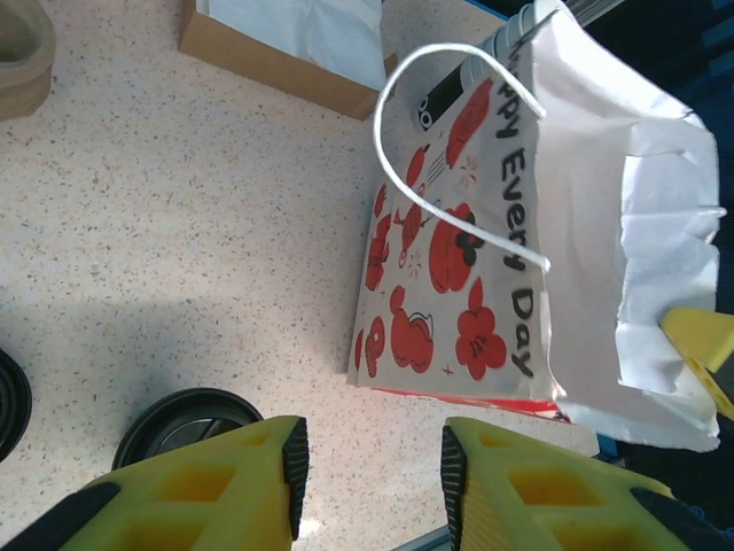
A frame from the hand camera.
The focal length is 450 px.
wrist camera: gripper needs up or down to point at the brown cup carrier?
Go up to aim at the brown cup carrier.
Robot, is the bag at (594,178) under 0.15 m from your finger tips?
no
Compute the distance from the fingertips to the lid at (189,416). Answer in m.
0.187 m, roughly.
How far must I translate sideways so my jaws align with the brown cup carrier (m)?
My estimate is 0.210 m left.
Compute the distance along the gripper's forward axis from the finger tips to the brown cup carrier. Answer in m.
About 0.233 m along the axis.
